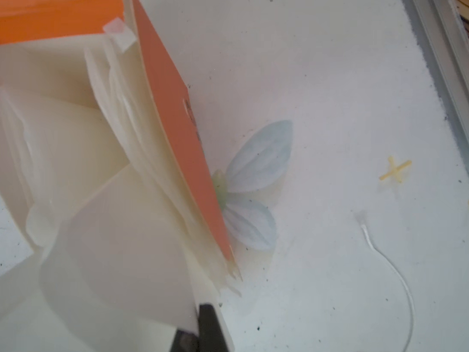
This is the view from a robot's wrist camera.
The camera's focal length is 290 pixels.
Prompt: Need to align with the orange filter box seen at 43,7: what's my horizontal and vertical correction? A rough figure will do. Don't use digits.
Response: four centimetres left, then nine centimetres up

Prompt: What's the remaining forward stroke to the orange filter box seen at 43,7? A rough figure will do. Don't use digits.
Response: three centimetres

